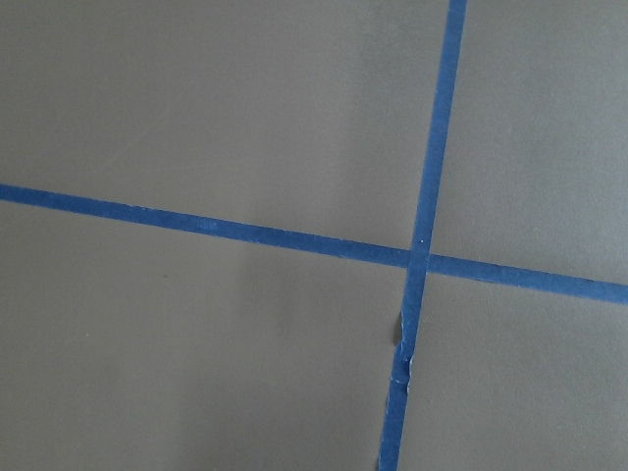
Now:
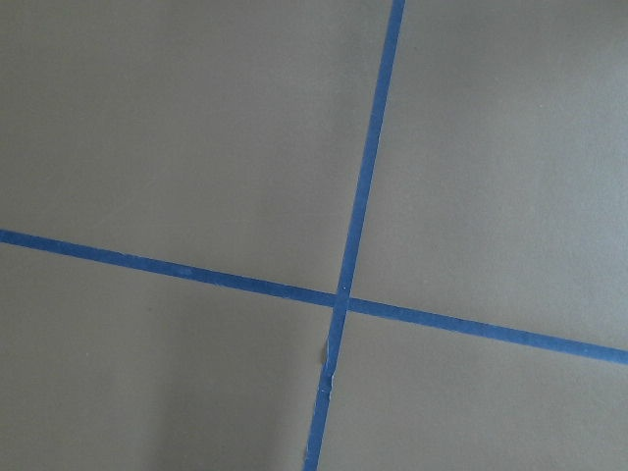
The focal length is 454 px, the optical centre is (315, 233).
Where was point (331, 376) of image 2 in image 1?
[408, 361]
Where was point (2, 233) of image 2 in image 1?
out of view
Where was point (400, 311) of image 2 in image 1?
[502, 271]
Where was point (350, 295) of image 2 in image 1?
[431, 251]
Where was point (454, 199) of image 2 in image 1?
[571, 116]
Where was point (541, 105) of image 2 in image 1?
out of view
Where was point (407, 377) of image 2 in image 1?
[516, 361]
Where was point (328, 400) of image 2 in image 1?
[405, 395]
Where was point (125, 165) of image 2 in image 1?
[131, 94]
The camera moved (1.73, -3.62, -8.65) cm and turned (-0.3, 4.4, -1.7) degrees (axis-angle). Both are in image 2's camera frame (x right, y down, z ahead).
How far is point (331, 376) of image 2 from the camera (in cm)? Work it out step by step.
Match in image 1: (408, 361)
Lens distortion: small
With the camera's turn undone = (408, 361) rotated by (0.3, -4.4, 1.7) degrees = (368, 359)
Disparity in x = 368 - 331 = 37 px
Pixels from centre = 368 - 315 = 53 px
Depth = (focal length × move right - pixels from centre × move ahead) / disparity = (454 × 1.73 - 53 × (-8.65)) / 37 = (785.42 - (-458.45)) / 37 = 1243.87 / 37 = 33.6 cm
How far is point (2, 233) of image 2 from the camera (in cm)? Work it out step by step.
Match in image 1: out of view, so can't triangulate
Estimated depth ≈ 34.5 cm
